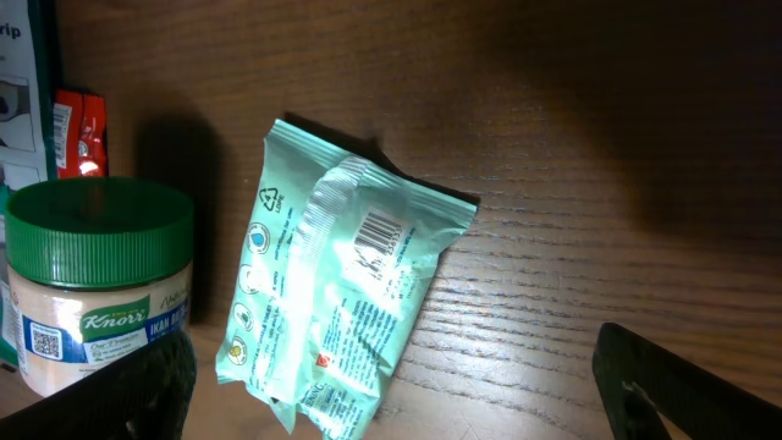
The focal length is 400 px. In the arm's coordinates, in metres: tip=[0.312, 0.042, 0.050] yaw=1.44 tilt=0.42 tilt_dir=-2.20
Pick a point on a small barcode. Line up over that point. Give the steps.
Small barcode: at (379, 234)
Going straight down, the gripper lands at: (448, 274)
Offset right in the picture ~ -0.022 m
Offset up in the picture ~ 0.018 m
Picture right, in the arm's axes = (cos(yaw), sin(yaw)) = (cos(1.44), sin(1.44)) = (0.130, 0.991)
Picture up, in the arm's axes = (-sin(yaw), cos(yaw)) = (-0.991, 0.130)
Move = offset right * picture right + offset up * picture up = -0.022 * (0.130, 0.991) + 0.018 * (-0.991, 0.130) = (-0.021, -0.019) m
New position = tip + move = (0.312, 0.042) + (-0.021, -0.019) = (0.291, 0.023) m
Distance to move = sqrt((-0.021)**2 + (-0.019)**2) = 0.028 m
Lined up before the move (within 0.02 m)? 0.028 >= 0.02, so no
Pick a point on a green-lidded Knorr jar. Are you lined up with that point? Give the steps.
Green-lidded Knorr jar: at (99, 231)
Going straight down, the gripper lands at: (448, 274)
Offset right in the picture ~ -0.120 m
Offset up in the picture ~ 0.017 m
Picture right, in the arm's axes = (cos(yaw), sin(yaw)) = (cos(1.44), sin(1.44)) = (0.130, 0.991)
Picture up, in the arm's axes = (-sin(yaw), cos(yaw)) = (-0.991, 0.130)
Move = offset right * picture right + offset up * picture up = -0.120 * (0.130, 0.991) + 0.017 * (-0.991, 0.130) = (-0.032, -0.117) m
New position = tip + move = (0.312, 0.042) + (-0.032, -0.117) = (0.280, -0.075) m
Distance to move = sqrt((-0.032)**2 + (-0.117)**2) = 0.121 m
Lined up (within 0.02 m)? 0.121 >= 0.02, so no
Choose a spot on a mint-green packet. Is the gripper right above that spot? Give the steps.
Mint-green packet: at (351, 231)
Going straight down, the gripper lands at: (448, 274)
Offset right in the picture ~ -0.033 m
Offset up in the picture ~ 0.018 m
Picture right, in the arm's axes = (cos(yaw), sin(yaw)) = (cos(1.44), sin(1.44)) = (0.130, 0.991)
Picture up, in the arm's axes = (-sin(yaw), cos(yaw)) = (-0.991, 0.130)
Move = offset right * picture right + offset up * picture up = -0.033 * (0.130, 0.991) + 0.018 * (-0.991, 0.130) = (-0.022, -0.030) m
New position = tip + move = (0.312, 0.042) + (-0.022, -0.030) = (0.290, 0.012) m
Distance to move = sqrt((-0.022)**2 + (-0.030)**2) = 0.037 m
Lined up (within 0.02 m)? 0.037 >= 0.02, so no
